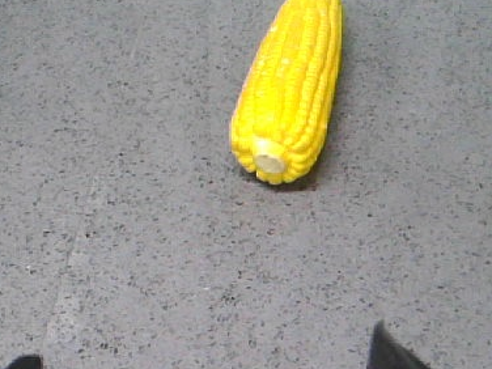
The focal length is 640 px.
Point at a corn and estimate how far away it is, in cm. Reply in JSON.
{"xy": [283, 110], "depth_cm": 33.8}
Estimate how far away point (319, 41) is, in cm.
37.7
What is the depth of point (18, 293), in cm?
32.1
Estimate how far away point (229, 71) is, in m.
0.43
